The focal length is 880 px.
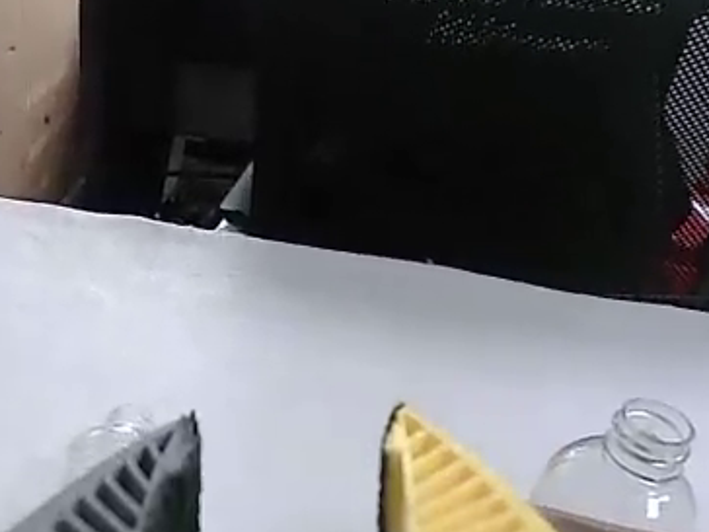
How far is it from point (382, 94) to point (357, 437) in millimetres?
270

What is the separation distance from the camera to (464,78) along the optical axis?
54.8cm

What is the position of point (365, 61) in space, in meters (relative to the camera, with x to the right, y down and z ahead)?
(0.007, -0.128, 0.552)

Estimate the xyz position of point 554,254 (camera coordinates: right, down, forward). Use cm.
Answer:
(14.0, -0.8, 63.9)

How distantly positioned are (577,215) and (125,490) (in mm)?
544

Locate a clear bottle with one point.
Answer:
(115, 443)

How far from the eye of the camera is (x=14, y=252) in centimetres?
44.3

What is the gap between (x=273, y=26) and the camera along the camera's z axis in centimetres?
55.3

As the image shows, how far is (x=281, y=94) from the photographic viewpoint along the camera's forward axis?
59.0cm

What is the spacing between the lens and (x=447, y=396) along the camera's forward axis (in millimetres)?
404

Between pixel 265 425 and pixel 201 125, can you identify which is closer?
pixel 265 425

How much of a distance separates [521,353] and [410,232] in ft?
0.696

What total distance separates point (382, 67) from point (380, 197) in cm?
10.5

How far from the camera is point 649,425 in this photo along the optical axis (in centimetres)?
22.0

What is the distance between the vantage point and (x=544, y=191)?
60.4 centimetres

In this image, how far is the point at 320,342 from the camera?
16.60 inches

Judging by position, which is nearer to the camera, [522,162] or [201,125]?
[522,162]

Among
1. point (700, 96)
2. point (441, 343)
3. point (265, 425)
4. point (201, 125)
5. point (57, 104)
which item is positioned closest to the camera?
point (265, 425)
